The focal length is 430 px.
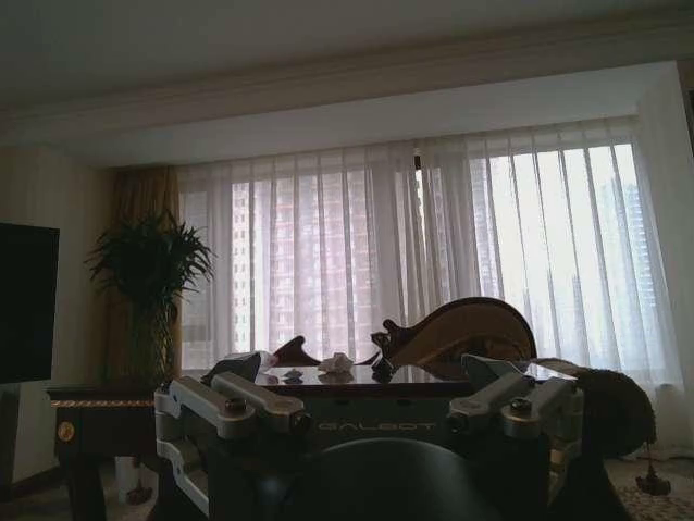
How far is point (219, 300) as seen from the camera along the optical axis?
3304 millimetres

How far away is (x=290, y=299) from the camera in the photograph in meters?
3.208

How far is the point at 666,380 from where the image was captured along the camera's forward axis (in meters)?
2.739

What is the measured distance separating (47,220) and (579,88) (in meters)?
3.401

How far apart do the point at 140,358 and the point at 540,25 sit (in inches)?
116.85

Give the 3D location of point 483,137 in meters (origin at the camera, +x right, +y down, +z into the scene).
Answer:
(1.014, -0.915, 3.175)

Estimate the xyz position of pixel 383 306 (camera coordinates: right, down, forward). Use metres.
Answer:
(0.263, 0.331, 3.096)

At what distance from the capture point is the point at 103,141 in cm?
279.6

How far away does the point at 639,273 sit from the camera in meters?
2.858

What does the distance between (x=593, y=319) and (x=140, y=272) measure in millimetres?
2942

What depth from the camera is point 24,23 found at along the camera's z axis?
2.020 metres

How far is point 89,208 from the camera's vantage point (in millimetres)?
3157

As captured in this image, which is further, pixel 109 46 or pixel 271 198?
pixel 271 198

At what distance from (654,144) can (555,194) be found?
27.51 inches

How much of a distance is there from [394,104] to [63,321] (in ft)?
8.665

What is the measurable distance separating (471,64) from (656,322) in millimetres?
2064

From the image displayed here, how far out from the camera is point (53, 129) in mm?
2753

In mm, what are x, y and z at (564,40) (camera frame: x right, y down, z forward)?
(1148, -1165, 2256)

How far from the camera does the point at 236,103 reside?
8.380 feet

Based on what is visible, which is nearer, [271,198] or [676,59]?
[676,59]
